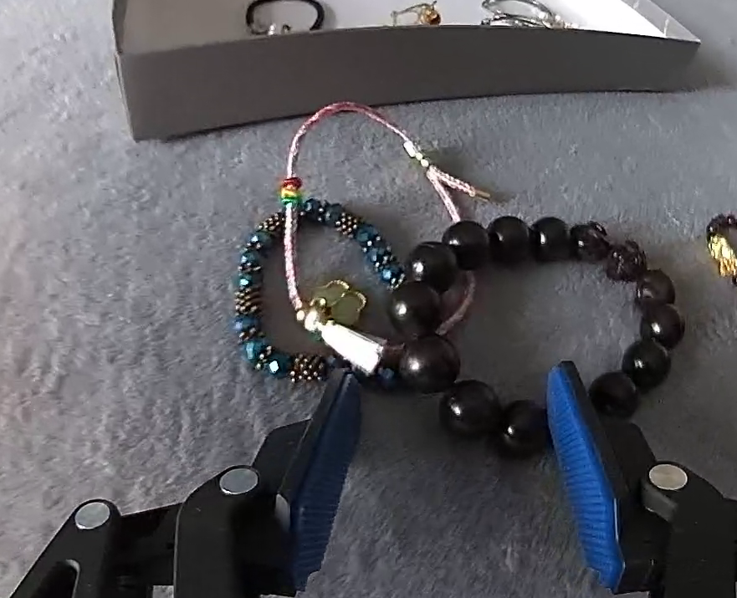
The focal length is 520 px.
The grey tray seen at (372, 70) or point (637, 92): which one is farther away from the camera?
point (637, 92)

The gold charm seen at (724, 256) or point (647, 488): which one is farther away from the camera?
the gold charm seen at (724, 256)

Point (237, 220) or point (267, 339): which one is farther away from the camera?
point (237, 220)

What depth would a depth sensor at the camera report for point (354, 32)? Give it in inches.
6.3 inches

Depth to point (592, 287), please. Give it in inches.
6.0 inches

